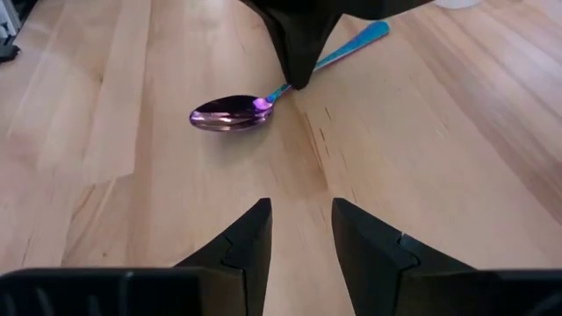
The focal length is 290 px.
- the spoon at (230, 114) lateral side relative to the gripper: left
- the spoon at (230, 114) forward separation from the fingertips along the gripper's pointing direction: 12cm
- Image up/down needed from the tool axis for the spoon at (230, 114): up
